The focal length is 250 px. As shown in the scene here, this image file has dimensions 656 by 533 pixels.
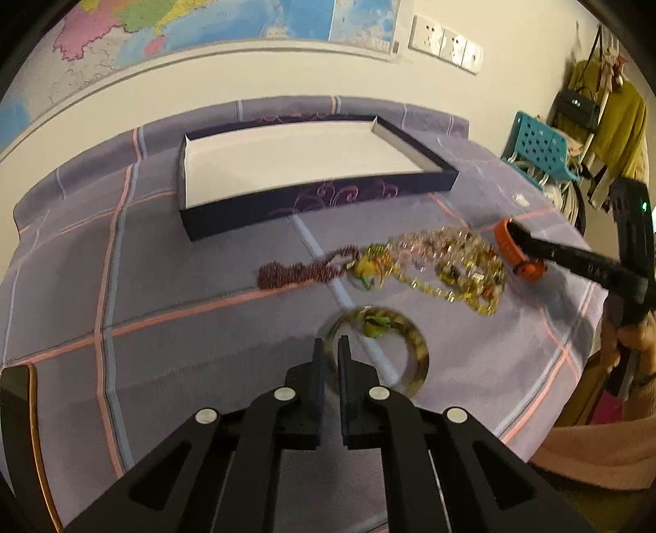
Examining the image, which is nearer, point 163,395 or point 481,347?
point 163,395

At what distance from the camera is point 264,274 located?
0.546 feet

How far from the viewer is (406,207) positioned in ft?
0.78

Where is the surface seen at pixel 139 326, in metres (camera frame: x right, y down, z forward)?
(-0.124, 0.028, 0.129)

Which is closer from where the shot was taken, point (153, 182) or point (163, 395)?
point (163, 395)

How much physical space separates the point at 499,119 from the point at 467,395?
895 millimetres

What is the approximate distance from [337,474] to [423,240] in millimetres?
191

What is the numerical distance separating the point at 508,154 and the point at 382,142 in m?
0.76

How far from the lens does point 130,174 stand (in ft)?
0.74

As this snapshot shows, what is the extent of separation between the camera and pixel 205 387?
117mm

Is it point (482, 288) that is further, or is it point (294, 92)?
point (294, 92)

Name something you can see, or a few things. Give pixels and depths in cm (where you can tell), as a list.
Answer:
- teal crate (541, 148)
- necklaces (486, 268)
- mottled amber bangle (413, 351)
- shallow dark box (320, 195): 20.4 cm

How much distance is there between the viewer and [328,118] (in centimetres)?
31.9

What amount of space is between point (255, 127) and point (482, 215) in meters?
0.32

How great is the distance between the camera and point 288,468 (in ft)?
0.32

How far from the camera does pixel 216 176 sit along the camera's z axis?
23.5 cm

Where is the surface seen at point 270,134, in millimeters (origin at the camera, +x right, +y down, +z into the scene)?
(-81, -207, 299)

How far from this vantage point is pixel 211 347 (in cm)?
13.1
